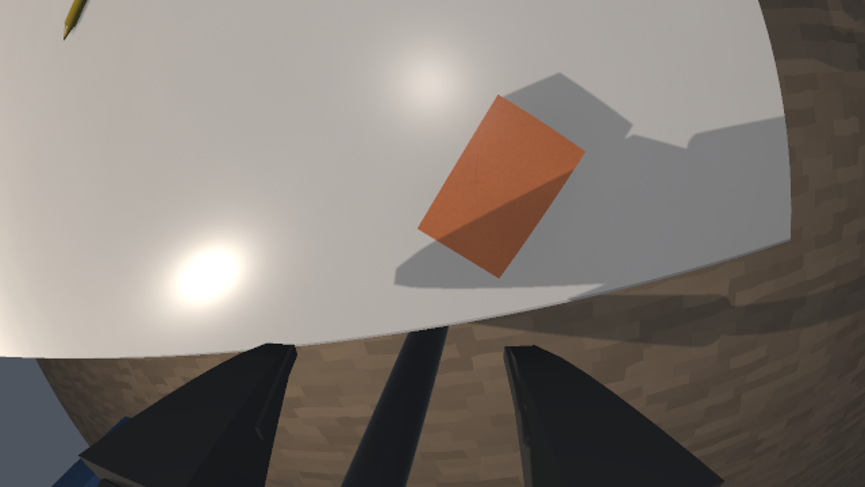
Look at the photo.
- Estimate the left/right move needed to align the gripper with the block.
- Right: 0.027 metres
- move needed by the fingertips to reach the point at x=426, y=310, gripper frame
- Right: 0.008 metres, up: 0.000 metres and forward: 0.020 metres
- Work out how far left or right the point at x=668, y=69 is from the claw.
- Right: 0.078 metres
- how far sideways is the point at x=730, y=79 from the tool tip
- Right: 0.101 metres
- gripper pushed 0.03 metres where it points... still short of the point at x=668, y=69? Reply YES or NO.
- NO
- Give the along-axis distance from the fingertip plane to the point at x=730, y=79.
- 0.014 metres
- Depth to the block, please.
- 0.089 metres
